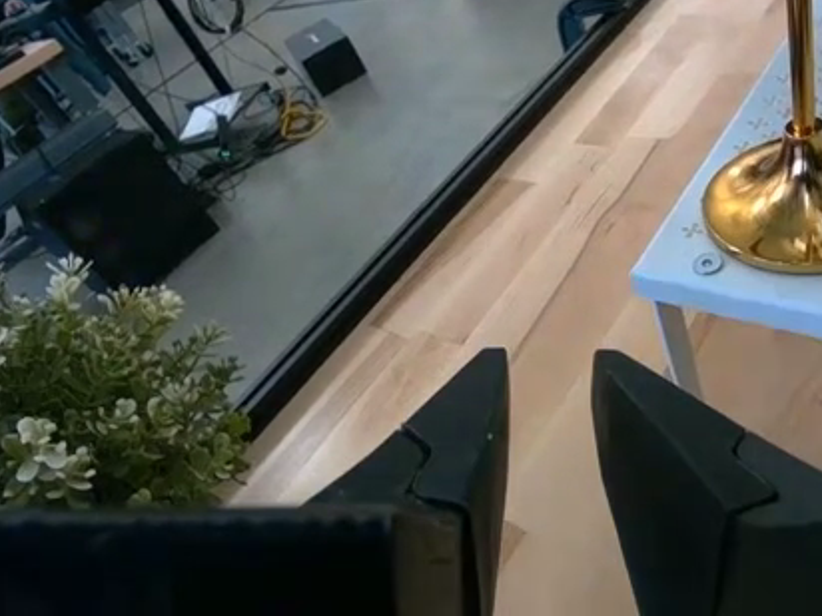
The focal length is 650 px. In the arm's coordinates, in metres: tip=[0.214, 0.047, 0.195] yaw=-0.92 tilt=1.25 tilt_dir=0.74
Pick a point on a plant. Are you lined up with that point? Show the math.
Plant: pixel (28, 403)
Spot straight below the gripper: below the picture
Error right in the picture ≈ -0.214 m
Error up in the picture ≈ 0.087 m
Picture right, in the arm's axes = (cos(yaw), sin(yaw)) = (cos(-0.92), sin(-0.92)) = (0.606, -0.796)
Picture up, in the arm's axes = (-sin(yaw), cos(yaw)) = (0.796, 0.606)
Move = error right × picture right + error up × picture up = -0.214 × (0.606, -0.796) + 0.087 × (0.796, 0.606) = (-0.060, 0.223) m
Target = tip + move = (0.214, 0.047) + (-0.060, 0.223) = (0.154, 0.270) m
Length of the move = √((-0.060)² + 0.223²) = 0.231 m
Lined up (within 0.02 m)? 0.231 ≥ 0.02, so no
